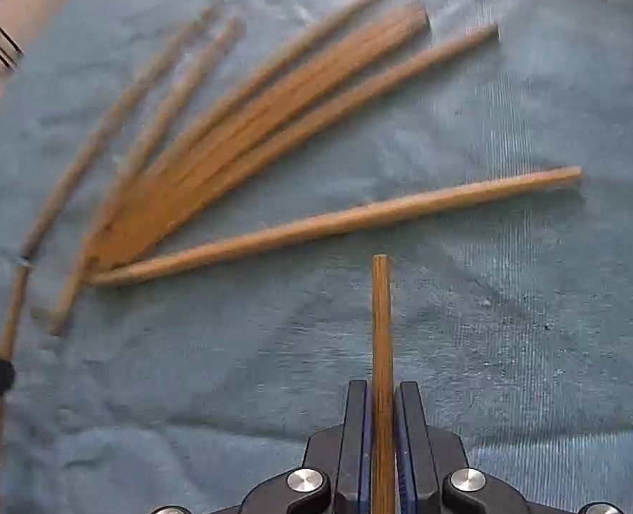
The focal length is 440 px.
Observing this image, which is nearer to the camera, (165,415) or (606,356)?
(606,356)

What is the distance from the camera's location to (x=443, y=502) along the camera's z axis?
7.0 centimetres

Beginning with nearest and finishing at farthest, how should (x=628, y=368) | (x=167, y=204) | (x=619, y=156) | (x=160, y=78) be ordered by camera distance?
(x=628, y=368), (x=619, y=156), (x=167, y=204), (x=160, y=78)

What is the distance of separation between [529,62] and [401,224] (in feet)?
0.393

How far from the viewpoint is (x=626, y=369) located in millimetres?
127

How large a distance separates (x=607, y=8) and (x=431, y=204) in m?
0.194

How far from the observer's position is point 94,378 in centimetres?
19.5

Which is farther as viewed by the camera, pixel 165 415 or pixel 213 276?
pixel 213 276

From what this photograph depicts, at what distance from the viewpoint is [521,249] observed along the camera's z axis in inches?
6.27

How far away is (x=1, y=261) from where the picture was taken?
0.260m

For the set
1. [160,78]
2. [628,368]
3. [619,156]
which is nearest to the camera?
[628,368]

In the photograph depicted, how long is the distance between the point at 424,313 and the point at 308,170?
3.48 inches

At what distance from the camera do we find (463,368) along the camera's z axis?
0.148 m

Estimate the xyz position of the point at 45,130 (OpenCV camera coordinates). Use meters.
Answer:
(-0.234, -0.108, 0.311)

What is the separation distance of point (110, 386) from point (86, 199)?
4.90 inches

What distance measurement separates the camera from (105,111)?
0.938 feet

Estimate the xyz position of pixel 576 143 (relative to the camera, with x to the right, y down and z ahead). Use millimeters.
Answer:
(117, -54, 170)

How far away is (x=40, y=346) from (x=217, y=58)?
21.1 cm

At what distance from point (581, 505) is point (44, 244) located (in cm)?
31.8

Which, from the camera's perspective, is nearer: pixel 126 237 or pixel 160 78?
pixel 126 237

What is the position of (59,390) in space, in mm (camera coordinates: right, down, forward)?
(-141, 68, 199)

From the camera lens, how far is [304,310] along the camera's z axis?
0.176 metres

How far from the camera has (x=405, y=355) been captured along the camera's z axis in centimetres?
15.7
